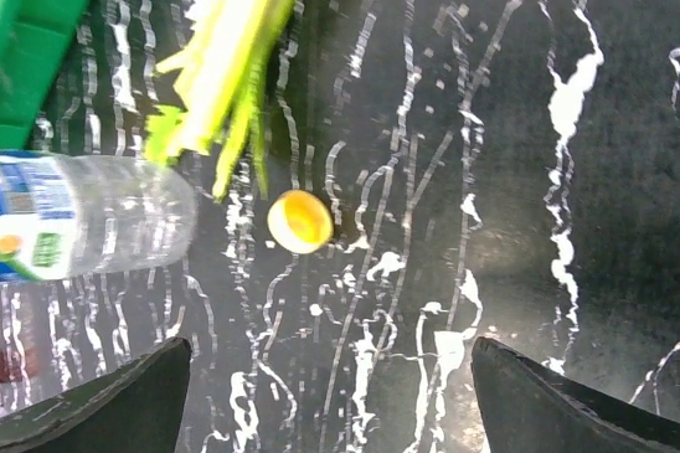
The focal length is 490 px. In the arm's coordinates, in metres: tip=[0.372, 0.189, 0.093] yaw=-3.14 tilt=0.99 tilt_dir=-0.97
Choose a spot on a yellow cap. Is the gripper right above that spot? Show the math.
Yellow cap: pixel (299, 219)
Going straight down, the gripper lands at: (458, 318)
Gap right in the picture ≈ -0.072 m
Gap up in the picture ≈ 0.044 m
Picture right, in the arm's axes = (cos(yaw), sin(yaw)) = (cos(-3.14), sin(-3.14)) = (-1.000, -0.002)
Picture up, in the arm's axes = (-sin(yaw), cos(yaw)) = (0.002, -1.000)
Move = gap right × picture right + gap up × picture up = -0.072 × (-1.000, -0.002) + 0.044 × (0.002, -1.000) = (0.072, -0.044) m
Target = tip + move = (0.372, 0.189) + (0.072, -0.044) = (0.444, 0.145) m
Distance to move = √(0.072² + (-0.044)²) = 0.084 m
Lined up (within 0.02 m)? 0.084 ≥ 0.02, so no
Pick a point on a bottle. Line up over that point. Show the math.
Bottle: pixel (20, 215)
Going straight down, the gripper lands at: (458, 318)
Gap right in the picture ≈ -0.179 m
Gap up in the picture ≈ 0.047 m
Picture right, in the arm's axes = (cos(yaw), sin(yaw)) = (cos(-3.14), sin(-3.14)) = (-1.000, -0.002)
Picture up, in the arm's axes = (-sin(yaw), cos(yaw)) = (0.002, -1.000)
Move = gap right × picture right + gap up × picture up = -0.179 × (-1.000, -0.002) + 0.047 × (0.002, -1.000) = (0.179, -0.047) m
Target = tip + move = (0.372, 0.189) + (0.179, -0.047) = (0.551, 0.142) m
Distance to move = √(0.179² + (-0.047)²) = 0.185 m
Lined up before the move (within 0.02 m)? 0.185 ≥ 0.02, so no
